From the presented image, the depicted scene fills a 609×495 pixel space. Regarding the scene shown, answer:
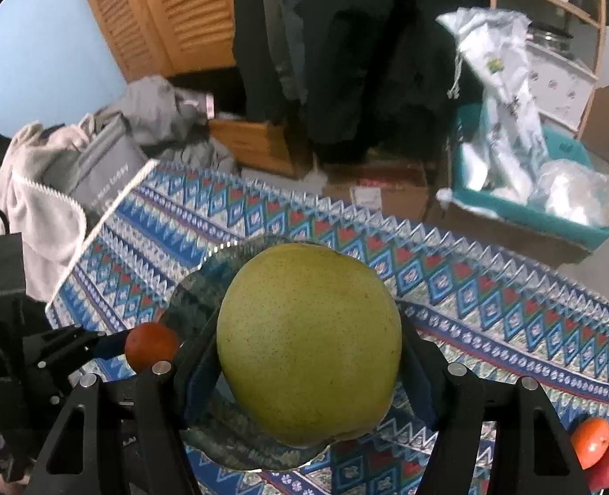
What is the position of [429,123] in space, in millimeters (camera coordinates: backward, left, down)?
(-457, -248, -246)

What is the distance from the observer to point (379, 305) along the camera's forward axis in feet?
0.280

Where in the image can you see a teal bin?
(576,221)

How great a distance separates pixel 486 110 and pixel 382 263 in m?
0.318

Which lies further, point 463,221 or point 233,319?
point 463,221

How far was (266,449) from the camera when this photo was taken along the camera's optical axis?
0.690 feet

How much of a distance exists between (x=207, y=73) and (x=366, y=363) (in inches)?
39.19

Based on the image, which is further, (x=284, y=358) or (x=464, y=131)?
(x=464, y=131)

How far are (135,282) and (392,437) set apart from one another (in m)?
0.398

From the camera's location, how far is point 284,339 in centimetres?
7.4

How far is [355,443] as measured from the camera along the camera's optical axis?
0.630 feet

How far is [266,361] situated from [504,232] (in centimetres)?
46.4

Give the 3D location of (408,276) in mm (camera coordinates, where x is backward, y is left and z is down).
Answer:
(-275, -112, 31)

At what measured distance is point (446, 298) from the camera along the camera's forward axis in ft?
0.799

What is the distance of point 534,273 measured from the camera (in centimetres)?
23.1

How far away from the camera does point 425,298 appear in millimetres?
248

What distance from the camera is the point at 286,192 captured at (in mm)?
361

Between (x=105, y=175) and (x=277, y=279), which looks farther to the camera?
(x=105, y=175)
